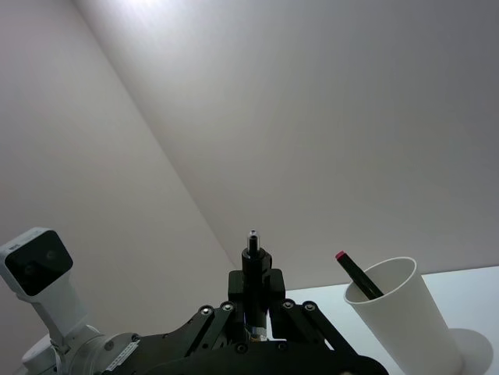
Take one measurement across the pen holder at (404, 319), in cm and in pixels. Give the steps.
True size ≈ 7.0 cm
Opposite edges: (377, 338), (438, 309)
Apparent size = √((438 - 377)² + (338 - 309)²) = 68 px
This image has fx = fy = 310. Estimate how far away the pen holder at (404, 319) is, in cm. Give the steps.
Distance from the camera = focal length · true size / apparent size = 310 · 7.0 / 68 = 31.9 cm
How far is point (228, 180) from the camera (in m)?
0.83
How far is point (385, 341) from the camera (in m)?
0.33
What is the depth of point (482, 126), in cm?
37.9
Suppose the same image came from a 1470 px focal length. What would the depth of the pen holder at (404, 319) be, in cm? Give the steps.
Distance from the camera = focal length · true size / apparent size = 1470 · 7.0 / 68 = 151.3 cm
